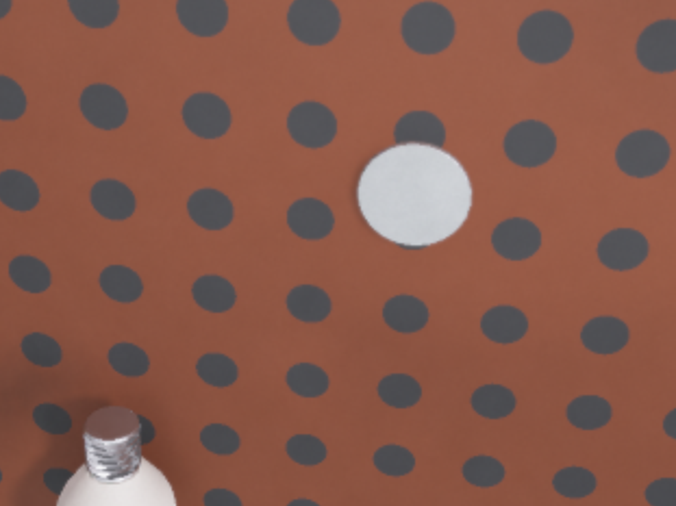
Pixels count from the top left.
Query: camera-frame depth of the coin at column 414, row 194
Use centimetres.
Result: 20.9
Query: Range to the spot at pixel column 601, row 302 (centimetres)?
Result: 21.9
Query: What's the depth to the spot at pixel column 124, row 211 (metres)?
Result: 0.225
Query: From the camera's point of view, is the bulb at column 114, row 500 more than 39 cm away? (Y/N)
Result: N
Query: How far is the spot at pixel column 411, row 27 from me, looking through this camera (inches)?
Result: 7.6
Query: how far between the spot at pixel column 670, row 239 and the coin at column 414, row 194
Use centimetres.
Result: 5.7
